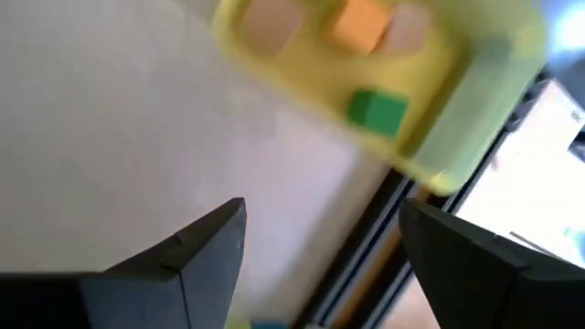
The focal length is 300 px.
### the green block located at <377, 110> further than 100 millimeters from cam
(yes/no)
yes

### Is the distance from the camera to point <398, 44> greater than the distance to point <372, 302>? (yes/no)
no

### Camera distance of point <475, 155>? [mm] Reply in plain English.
I'd say 220 millimeters.

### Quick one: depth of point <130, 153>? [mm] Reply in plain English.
Its depth is about 204 millimeters.

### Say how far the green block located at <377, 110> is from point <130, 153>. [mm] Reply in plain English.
174 millimeters

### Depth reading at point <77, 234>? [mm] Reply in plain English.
Somewhere near 207 millimeters.

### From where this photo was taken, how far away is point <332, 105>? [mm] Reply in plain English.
About 232 millimeters from the camera.

